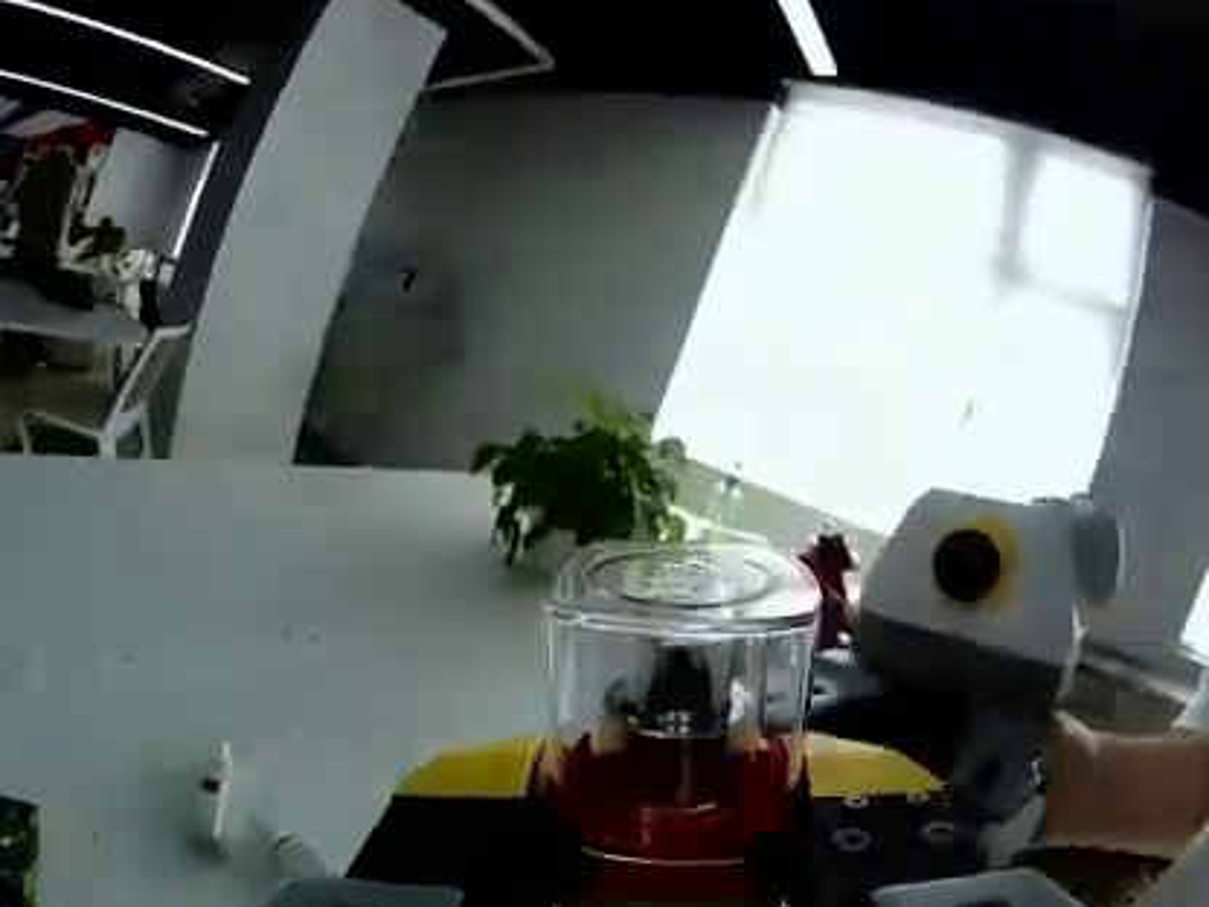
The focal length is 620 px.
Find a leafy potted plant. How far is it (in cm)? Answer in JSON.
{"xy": [576, 484], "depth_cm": 101.7}
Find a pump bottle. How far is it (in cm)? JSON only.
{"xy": [666, 882], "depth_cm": 7.8}
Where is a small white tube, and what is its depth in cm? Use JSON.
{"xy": [213, 797], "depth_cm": 31.0}
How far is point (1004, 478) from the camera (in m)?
2.155
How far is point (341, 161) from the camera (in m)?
2.390
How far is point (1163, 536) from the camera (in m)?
1.782
